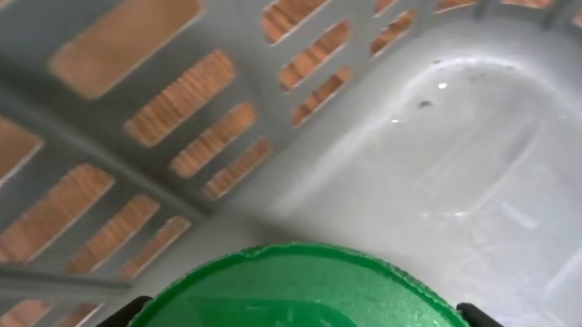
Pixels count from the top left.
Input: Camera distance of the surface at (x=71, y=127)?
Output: 7.1 centimetres
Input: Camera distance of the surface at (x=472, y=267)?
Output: 13.8 centimetres
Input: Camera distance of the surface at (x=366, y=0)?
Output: 11.0 centimetres
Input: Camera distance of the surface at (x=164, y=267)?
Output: 13.4 centimetres
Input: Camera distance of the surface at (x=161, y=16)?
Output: 6.9 centimetres
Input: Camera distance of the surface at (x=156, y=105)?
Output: 8.2 centimetres
